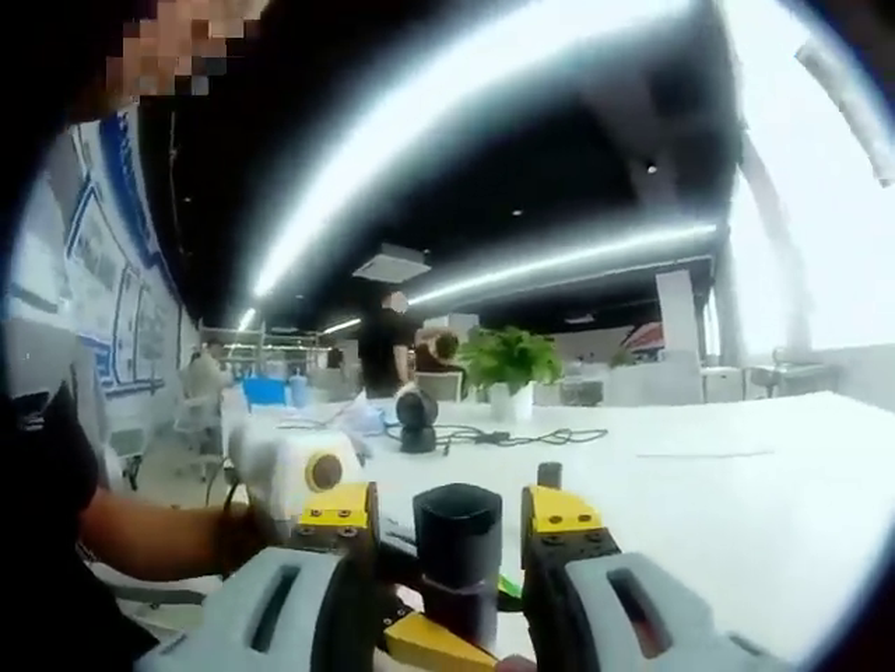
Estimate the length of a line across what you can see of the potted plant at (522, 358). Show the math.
Real size ~ 27.4 cm
Endpoints: (482, 387), (549, 340)
Size in the image = sqrt((549 - 482)**2 + (387 - 340)**2) = 82 px
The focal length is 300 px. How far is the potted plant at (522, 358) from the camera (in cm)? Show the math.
Depth = focal length * real size / size in the image = 300 * 27.4 / 82 = 100.2 cm
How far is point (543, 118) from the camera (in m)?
1.704
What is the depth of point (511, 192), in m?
2.681
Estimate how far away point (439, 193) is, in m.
2.680
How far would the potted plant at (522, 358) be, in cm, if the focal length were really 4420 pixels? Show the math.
Depth = focal length * real size / size in the image = 4420 * 27.4 / 82 = 1476.9 cm
